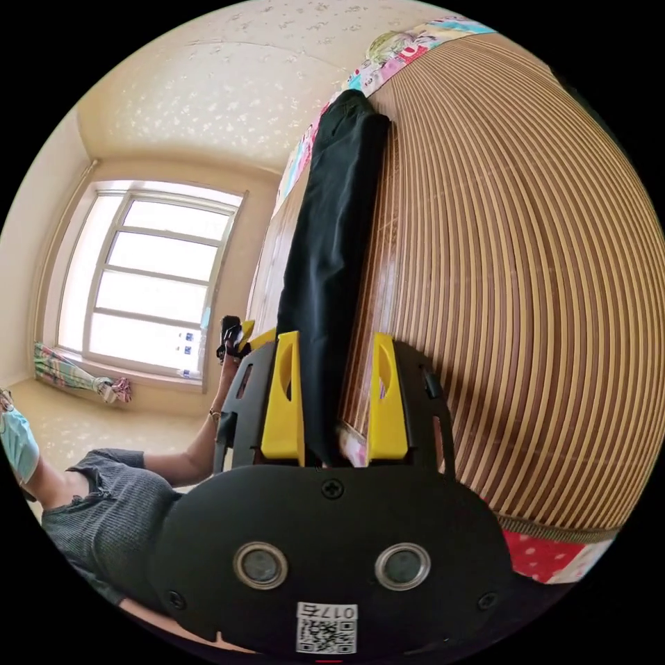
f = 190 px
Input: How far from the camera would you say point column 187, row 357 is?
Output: Roughly 62.3 in
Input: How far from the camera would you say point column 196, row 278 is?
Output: Roughly 63.1 in
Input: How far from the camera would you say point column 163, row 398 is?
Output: Roughly 53.7 in
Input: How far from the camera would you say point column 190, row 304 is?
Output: Roughly 62.9 in
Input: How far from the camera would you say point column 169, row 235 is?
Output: Roughly 56.0 in
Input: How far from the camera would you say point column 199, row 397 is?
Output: Roughly 61.1 in
